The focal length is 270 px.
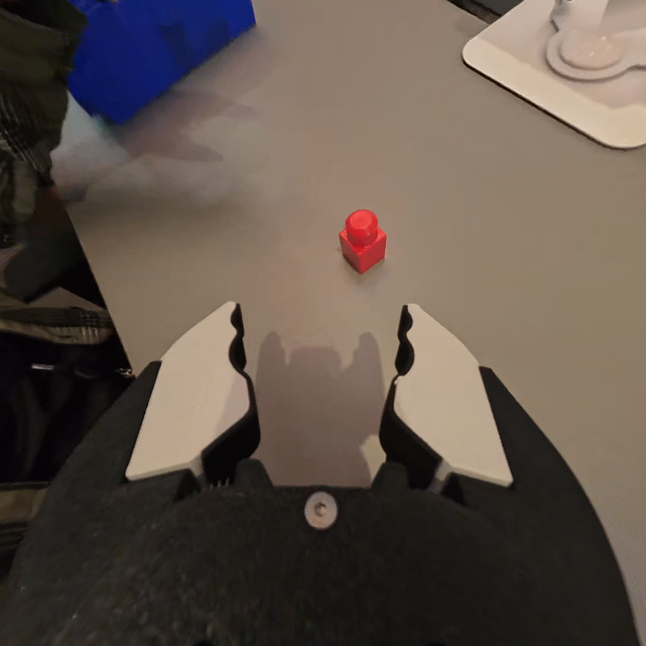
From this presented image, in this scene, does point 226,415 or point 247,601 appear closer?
point 247,601

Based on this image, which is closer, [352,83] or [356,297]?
[356,297]

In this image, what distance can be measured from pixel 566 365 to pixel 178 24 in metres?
0.600

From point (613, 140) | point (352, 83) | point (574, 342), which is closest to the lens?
point (574, 342)

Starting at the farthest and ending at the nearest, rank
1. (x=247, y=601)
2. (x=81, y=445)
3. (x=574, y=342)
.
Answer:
(x=574, y=342) → (x=81, y=445) → (x=247, y=601)

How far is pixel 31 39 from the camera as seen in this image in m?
0.224

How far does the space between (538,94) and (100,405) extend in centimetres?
57.9

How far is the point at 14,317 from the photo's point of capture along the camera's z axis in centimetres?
29.0

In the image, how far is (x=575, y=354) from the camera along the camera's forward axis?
0.221 m

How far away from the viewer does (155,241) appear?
332mm

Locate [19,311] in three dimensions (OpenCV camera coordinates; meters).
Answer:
(-0.335, -0.013, 0.298)

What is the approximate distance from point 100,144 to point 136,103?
0.081 meters

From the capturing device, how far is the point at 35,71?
244 mm

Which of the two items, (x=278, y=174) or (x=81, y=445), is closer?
(x=81, y=445)

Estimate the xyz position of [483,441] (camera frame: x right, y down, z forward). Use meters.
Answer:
(0.039, 0.029, 0.065)

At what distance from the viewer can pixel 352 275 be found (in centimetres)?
27.6

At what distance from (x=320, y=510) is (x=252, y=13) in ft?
2.026

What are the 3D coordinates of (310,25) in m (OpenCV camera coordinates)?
(-0.019, -0.432, 0.394)

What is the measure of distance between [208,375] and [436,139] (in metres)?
0.352

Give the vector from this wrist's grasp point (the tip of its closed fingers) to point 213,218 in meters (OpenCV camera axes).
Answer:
(-0.133, -0.116, 0.183)

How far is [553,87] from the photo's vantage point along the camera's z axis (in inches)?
11.44

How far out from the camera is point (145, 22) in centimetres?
34.0

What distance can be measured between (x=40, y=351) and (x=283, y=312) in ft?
0.901

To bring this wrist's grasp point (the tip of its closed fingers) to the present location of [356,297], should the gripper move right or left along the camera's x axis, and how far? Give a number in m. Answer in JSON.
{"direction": "right", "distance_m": 0.033}

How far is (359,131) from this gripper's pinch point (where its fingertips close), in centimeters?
28.9

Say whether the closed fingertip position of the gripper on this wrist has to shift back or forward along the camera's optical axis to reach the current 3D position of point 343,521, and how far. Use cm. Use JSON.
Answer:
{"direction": "back", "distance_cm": 9.6}

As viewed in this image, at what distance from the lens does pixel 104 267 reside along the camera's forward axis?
335mm
